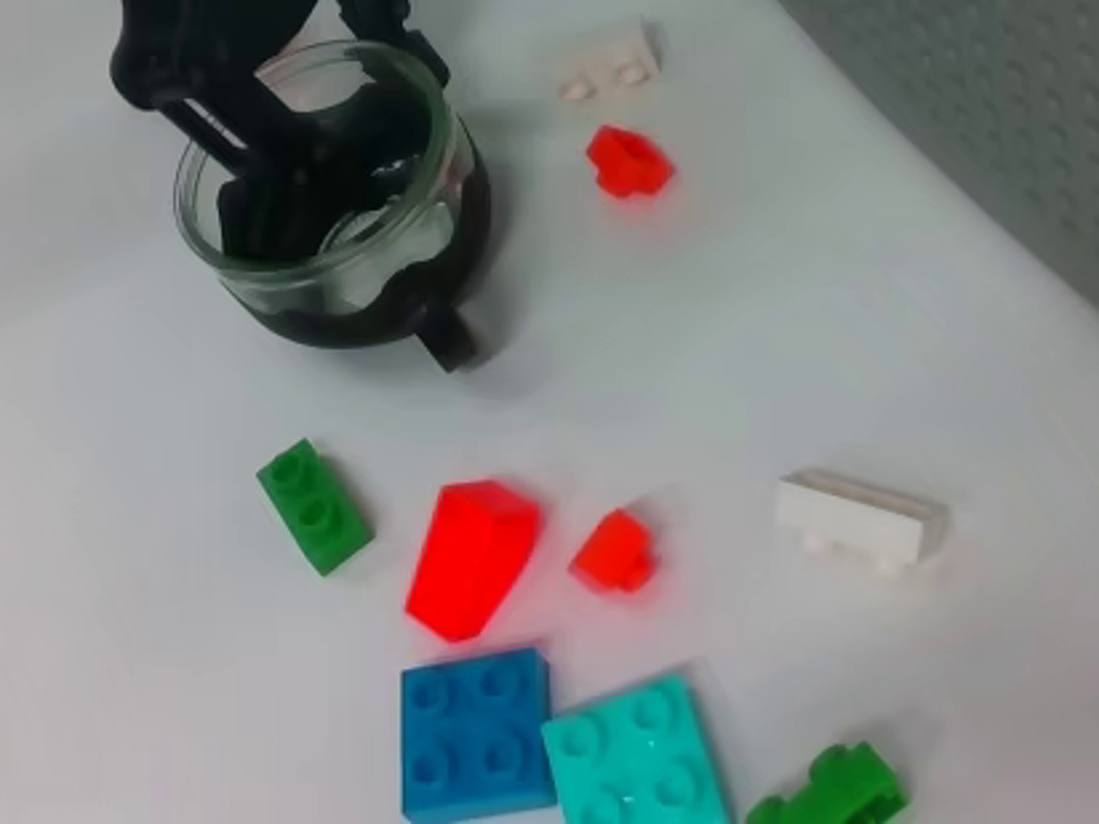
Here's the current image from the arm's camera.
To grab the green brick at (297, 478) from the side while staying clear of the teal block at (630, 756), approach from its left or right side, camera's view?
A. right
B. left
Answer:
B. left
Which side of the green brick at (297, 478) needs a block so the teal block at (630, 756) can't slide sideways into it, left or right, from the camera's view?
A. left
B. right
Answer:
B. right
